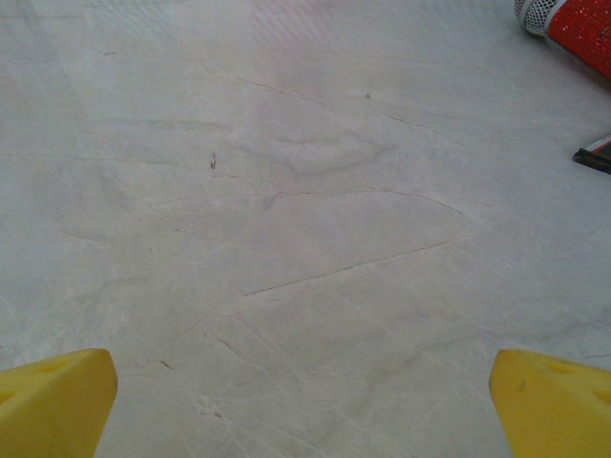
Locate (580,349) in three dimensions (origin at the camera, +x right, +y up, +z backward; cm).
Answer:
(11.6, -4.9, -15.3)

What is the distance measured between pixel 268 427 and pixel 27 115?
0.223 meters

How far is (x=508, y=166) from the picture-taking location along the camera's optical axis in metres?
0.216

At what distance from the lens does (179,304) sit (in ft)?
0.509

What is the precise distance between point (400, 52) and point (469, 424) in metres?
0.257

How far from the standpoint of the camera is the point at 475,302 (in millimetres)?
163

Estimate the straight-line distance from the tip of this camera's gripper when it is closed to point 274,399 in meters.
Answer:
0.051

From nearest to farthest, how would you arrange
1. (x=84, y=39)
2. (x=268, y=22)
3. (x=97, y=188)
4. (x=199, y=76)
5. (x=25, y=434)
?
(x=25, y=434), (x=97, y=188), (x=199, y=76), (x=84, y=39), (x=268, y=22)

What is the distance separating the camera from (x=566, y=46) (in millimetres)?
278

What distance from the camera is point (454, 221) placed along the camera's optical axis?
0.620ft

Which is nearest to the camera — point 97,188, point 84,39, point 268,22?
point 97,188

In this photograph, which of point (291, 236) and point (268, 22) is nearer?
point (291, 236)

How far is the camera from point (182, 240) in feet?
0.570

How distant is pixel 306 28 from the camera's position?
0.984 ft

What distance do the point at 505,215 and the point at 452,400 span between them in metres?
0.103

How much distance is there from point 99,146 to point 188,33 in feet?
0.433

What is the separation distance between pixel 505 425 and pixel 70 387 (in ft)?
0.322

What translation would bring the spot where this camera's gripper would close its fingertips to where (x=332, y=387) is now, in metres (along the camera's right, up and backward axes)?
(0.011, -0.023, -0.046)

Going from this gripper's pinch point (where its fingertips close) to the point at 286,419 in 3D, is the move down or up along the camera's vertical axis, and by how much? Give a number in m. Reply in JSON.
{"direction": "down", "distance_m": 0.032}

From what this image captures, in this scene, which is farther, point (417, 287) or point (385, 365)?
point (417, 287)

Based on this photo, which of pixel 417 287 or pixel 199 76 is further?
pixel 199 76

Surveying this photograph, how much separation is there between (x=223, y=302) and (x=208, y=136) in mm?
106

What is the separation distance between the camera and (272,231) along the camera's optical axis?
18.0 cm

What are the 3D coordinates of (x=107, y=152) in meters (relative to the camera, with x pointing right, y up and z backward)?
(-0.107, 0.043, -0.206)

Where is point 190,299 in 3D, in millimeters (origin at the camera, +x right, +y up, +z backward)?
(-46, -29, -157)

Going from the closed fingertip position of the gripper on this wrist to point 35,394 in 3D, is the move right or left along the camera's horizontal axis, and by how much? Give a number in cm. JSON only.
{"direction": "left", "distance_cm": 4.9}

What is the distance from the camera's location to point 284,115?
23.1 cm
